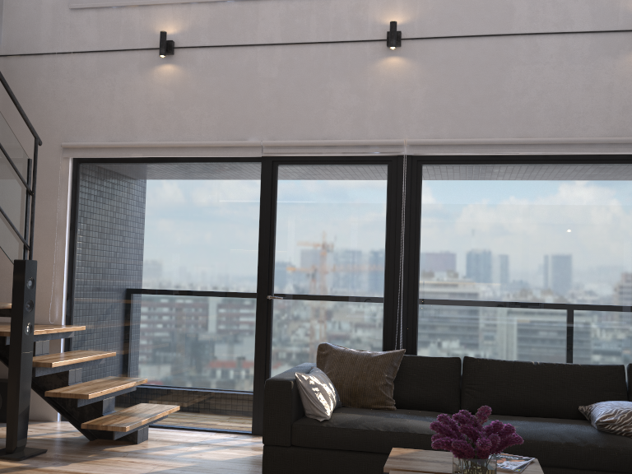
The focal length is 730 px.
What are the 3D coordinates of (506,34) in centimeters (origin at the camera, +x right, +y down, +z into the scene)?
(131, -139, 508)

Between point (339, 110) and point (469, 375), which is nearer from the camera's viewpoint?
point (469, 375)

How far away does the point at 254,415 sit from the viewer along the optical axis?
5.29m

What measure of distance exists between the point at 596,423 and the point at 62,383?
3.47m

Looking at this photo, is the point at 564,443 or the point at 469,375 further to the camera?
the point at 469,375

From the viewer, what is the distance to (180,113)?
552 centimetres

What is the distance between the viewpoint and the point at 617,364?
4387 mm

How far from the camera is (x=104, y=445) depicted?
4.78 m

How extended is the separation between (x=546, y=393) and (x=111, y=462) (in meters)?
2.64

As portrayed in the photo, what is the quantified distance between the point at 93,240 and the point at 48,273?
1.40 feet

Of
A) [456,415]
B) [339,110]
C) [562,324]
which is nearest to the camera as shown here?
[456,415]

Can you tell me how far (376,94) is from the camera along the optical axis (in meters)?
5.24

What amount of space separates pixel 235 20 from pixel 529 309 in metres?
3.00

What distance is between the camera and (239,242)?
17.8 ft

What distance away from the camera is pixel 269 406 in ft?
13.1

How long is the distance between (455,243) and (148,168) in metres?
2.39

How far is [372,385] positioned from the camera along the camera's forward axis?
438 centimetres

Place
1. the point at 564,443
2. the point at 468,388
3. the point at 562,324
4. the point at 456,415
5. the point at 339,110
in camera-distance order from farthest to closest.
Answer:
the point at 339,110
the point at 562,324
the point at 468,388
the point at 564,443
the point at 456,415

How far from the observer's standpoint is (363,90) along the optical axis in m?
5.26

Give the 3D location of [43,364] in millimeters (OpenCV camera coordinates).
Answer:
(-1749, 820, 4637)

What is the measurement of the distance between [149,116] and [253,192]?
1006 mm

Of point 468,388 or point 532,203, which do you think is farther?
point 532,203

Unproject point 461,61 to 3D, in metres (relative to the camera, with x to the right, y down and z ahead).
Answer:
(1.01, -1.22, 5.14)
